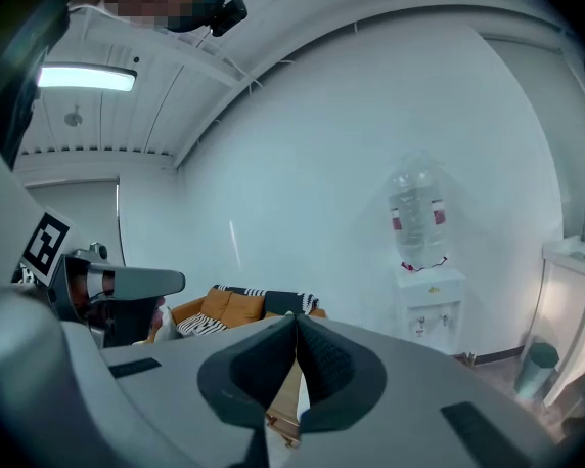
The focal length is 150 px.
Determine the distance from the surface at [396, 158] to the surface at [284, 190]. -> Roughly 81.1 centimetres.
What's the range from the camera to the surface at [380, 220]? -> It's about 83.4 centimetres away.
What's the depth of the surface at [156, 209] in this frame? -> Roughly 202.4 centimetres.
Would you say the surface at [295, 263] lies more than 50 centimetres from where the camera is? (yes/no) -> Yes
Estimate the distance between the camera and the surface at [426, 278]. -> Close to 51.2 centimetres.
Compute the depth of the surface at [396, 158] in camera coordinates. -> Roughly 74.2 centimetres from the viewpoint.
